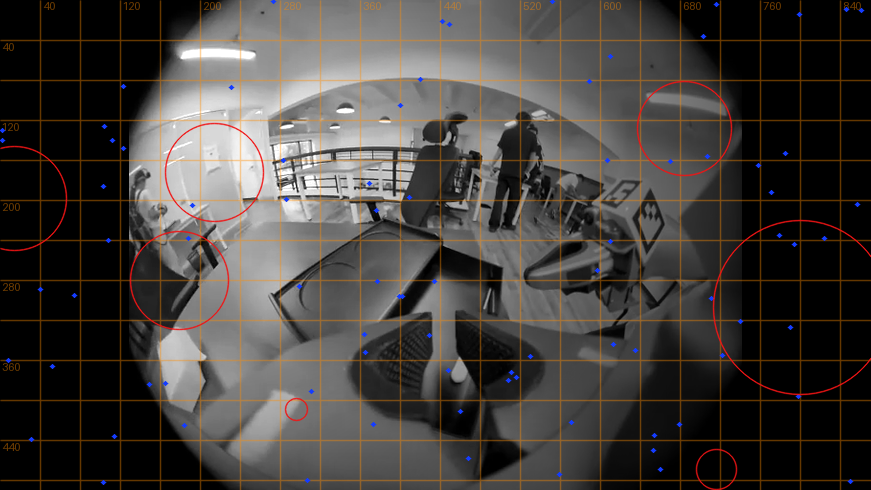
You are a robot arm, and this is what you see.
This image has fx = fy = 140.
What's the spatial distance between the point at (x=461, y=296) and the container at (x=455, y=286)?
2.3 cm
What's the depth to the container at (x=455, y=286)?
26.2 cm
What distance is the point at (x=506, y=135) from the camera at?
144.1 cm
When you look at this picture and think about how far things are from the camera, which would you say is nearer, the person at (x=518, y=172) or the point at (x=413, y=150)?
The person at (x=518, y=172)
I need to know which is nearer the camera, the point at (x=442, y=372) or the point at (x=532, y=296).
The point at (x=442, y=372)
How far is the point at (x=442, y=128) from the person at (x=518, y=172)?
139.2 cm
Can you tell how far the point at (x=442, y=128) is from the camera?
55.6 cm
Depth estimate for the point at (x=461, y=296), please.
24.7 cm
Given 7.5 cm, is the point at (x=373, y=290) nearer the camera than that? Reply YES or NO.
NO
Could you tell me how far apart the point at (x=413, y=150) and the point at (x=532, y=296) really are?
258.8 cm
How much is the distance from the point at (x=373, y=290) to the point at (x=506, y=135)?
210.9 cm
